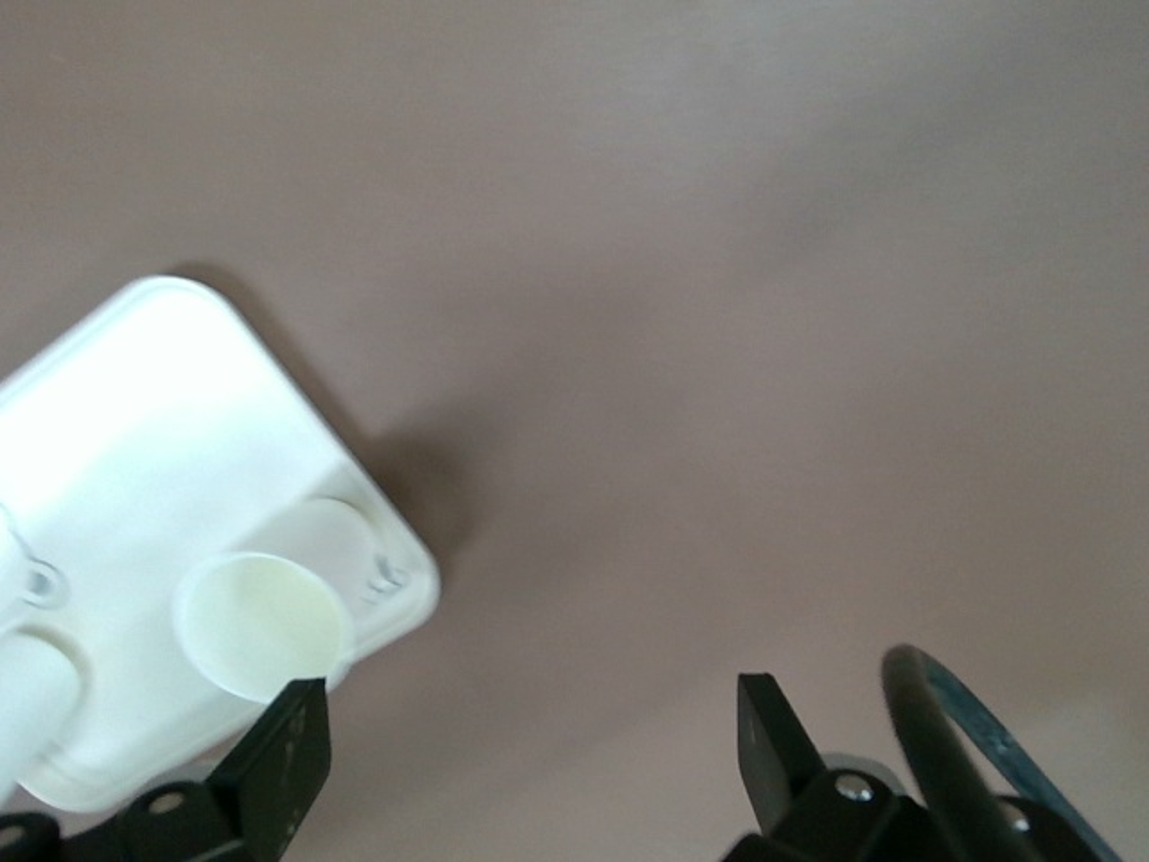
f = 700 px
<question>Estimate the cup at (261,615)'s real width, not how big it looks in the image. (Unit: metres)</question>
<answer>0.095 m</answer>
<question>Estimate the camera's range to the cup at (261,615). (Unit: metres)</question>
<answer>0.307 m</answer>
